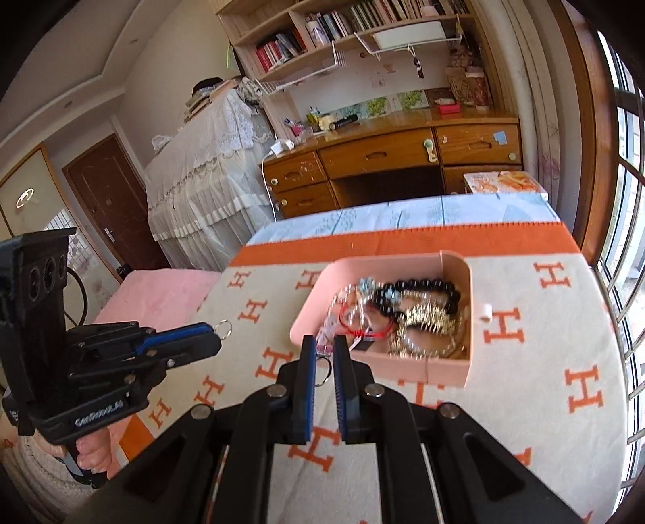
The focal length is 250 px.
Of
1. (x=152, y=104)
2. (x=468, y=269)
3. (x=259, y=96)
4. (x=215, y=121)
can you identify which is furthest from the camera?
(x=152, y=104)

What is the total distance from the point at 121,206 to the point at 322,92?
287.5 cm

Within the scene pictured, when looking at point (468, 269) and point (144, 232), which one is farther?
point (144, 232)

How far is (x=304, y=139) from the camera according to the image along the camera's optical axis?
1.192 meters

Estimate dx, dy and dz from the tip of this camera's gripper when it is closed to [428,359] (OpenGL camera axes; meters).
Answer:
(0.079, -0.027, -0.041)

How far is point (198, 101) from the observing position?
114.2 cm

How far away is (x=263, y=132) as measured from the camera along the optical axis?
120.8 centimetres

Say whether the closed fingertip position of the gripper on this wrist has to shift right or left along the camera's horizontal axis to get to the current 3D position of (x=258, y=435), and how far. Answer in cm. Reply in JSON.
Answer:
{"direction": "left", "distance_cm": 1.9}

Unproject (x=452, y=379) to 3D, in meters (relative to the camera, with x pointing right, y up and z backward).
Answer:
(0.110, -0.086, -0.176)

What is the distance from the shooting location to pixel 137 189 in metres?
2.467

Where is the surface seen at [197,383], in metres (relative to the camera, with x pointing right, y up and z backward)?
(-0.186, -0.156, -0.306)

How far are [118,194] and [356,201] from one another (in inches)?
122.20

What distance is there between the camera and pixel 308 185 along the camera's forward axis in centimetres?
111.5

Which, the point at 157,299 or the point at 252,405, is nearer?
the point at 252,405

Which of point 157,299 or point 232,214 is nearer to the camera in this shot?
point 157,299

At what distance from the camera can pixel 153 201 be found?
1.791 m

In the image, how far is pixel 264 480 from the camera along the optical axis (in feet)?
0.143

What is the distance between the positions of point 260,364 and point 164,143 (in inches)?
83.22

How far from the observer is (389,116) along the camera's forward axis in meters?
1.024

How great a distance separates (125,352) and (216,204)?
4.497ft

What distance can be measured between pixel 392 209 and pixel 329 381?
0.344m

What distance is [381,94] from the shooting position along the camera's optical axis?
3.558 ft

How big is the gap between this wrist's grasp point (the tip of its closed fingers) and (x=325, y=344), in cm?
14.5

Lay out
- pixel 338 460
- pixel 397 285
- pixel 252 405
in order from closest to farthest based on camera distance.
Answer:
pixel 252 405
pixel 338 460
pixel 397 285

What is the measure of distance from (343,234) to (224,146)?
3.729 feet

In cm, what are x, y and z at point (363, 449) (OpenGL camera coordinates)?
(3.5, -15.1, -17.6)

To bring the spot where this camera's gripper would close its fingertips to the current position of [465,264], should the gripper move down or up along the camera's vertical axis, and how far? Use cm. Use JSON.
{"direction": "up", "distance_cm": 5.0}
